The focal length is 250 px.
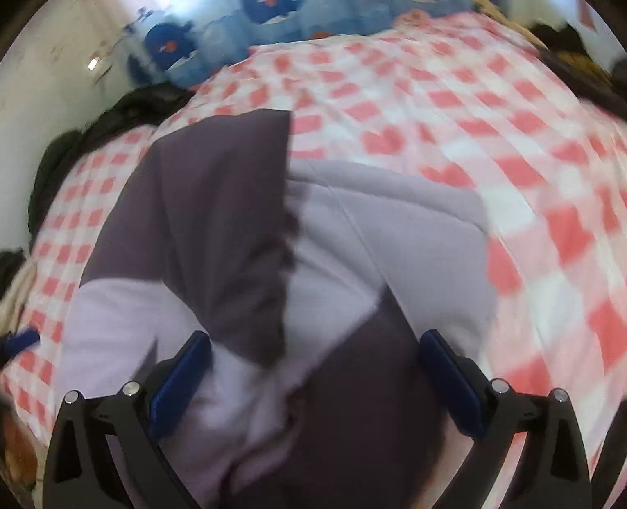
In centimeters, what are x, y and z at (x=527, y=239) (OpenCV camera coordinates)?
(20.0, -1.6, 17.2)

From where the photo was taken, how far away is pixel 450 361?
0.262 feet

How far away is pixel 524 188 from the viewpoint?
7.73 inches

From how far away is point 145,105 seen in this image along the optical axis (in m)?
0.646

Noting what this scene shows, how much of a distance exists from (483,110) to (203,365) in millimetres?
464

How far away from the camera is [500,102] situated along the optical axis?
0.284 m

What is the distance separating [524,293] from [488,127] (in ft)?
0.830

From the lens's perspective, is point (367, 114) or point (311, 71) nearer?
point (367, 114)

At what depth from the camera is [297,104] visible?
0.426 m

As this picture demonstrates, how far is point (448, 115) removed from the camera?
0.294 m

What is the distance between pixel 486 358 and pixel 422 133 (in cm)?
27.7

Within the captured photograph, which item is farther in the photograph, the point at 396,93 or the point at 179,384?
the point at 396,93

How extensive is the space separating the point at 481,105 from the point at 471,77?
12.2 centimetres

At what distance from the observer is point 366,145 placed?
29.6cm

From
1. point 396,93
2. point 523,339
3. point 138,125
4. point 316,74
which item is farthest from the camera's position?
point 138,125

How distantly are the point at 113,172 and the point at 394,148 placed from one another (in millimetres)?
795

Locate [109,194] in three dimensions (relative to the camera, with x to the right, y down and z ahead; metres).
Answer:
(-0.582, -0.178, 0.525)

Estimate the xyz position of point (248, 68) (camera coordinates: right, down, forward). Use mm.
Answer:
(-185, -531, 554)

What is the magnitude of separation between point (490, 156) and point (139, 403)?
364 mm

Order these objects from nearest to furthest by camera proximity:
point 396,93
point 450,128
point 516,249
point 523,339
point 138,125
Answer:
1. point 523,339
2. point 516,249
3. point 450,128
4. point 396,93
5. point 138,125

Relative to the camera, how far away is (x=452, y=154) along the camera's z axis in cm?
25.0

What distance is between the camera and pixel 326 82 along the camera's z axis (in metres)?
0.445
